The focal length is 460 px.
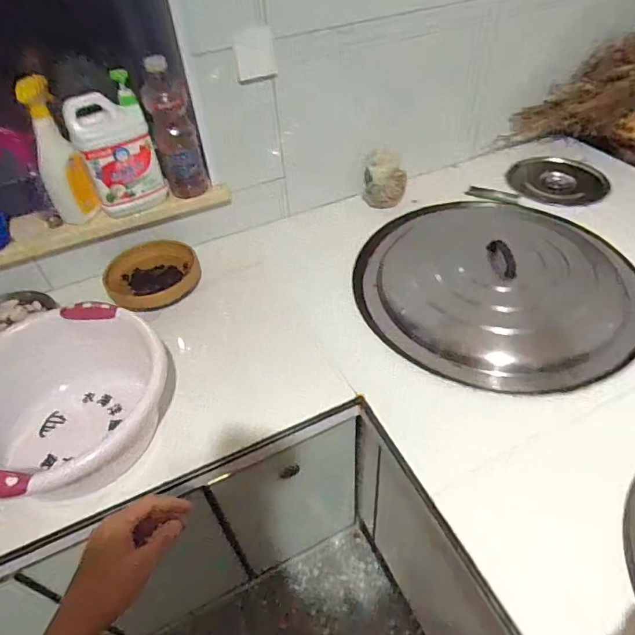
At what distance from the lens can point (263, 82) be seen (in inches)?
39.34

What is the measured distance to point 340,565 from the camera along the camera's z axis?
135.2cm

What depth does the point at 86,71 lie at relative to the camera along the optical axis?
36.00 inches

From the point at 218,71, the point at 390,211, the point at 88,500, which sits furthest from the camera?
the point at 390,211

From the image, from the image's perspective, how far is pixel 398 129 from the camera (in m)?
1.340

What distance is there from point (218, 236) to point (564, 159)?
1.003 m

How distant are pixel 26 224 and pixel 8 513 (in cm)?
58.7

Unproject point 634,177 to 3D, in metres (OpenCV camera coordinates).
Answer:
(0.862, -0.381, 1.259)

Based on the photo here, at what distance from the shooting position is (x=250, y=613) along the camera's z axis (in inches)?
50.85

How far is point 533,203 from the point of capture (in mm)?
1235

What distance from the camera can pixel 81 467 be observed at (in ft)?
2.086

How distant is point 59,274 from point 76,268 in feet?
0.168

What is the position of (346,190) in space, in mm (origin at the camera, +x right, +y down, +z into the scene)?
(83, -370, 1345)

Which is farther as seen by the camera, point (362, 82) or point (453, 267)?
point (362, 82)

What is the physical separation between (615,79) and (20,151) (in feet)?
4.870

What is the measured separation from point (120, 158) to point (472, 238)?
744mm

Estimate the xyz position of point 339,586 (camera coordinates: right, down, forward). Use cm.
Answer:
(6.2, 76.6, 131.8)

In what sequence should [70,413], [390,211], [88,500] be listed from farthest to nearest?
[390,211] → [70,413] → [88,500]

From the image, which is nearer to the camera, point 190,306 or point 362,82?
point 190,306

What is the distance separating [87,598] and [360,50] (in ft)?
4.152

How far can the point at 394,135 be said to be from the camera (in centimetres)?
134.2

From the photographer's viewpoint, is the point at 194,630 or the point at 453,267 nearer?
the point at 453,267

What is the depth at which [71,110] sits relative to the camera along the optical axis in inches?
34.39
